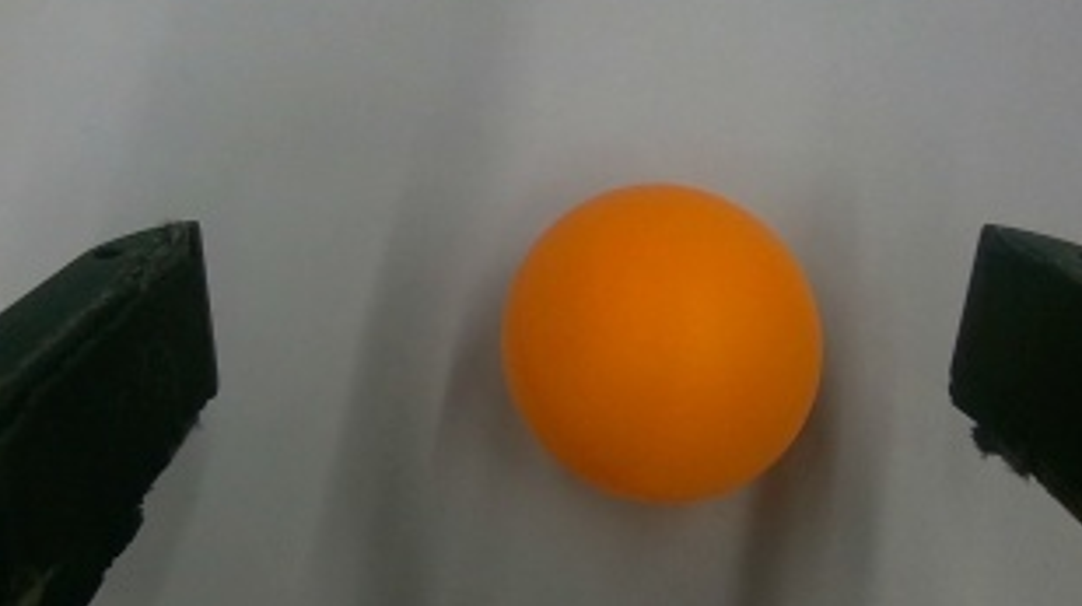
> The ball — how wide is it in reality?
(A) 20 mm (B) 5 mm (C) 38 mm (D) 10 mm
C
